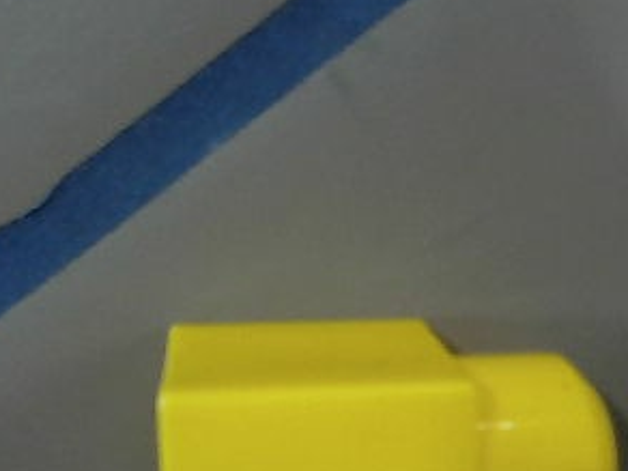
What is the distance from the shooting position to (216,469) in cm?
12.9

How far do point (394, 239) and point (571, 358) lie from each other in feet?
0.116

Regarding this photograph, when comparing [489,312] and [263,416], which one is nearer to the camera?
[263,416]

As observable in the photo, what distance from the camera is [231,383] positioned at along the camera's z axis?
130mm

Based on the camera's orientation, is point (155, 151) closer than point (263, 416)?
No

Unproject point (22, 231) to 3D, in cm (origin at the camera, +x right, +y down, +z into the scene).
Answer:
(-4.4, -0.1, 15.3)

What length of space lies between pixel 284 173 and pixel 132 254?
1.04 inches

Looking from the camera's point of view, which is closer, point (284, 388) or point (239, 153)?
point (284, 388)

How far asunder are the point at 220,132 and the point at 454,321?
4.8cm

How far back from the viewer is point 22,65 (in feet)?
0.479

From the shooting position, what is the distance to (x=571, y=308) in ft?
0.527

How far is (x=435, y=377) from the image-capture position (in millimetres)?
133

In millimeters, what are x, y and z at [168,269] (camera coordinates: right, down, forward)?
(-22, 5, 156)

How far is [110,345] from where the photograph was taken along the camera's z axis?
0.158 meters

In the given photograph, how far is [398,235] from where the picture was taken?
0.156 m

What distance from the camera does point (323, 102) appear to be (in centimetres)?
15.0

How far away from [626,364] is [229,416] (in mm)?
72

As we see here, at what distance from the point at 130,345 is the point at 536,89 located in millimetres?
74

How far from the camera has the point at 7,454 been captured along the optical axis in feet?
0.530

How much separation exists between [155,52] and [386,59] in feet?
0.111

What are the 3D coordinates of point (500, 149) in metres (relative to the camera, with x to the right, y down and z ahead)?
(0.029, -0.013, 0.154)
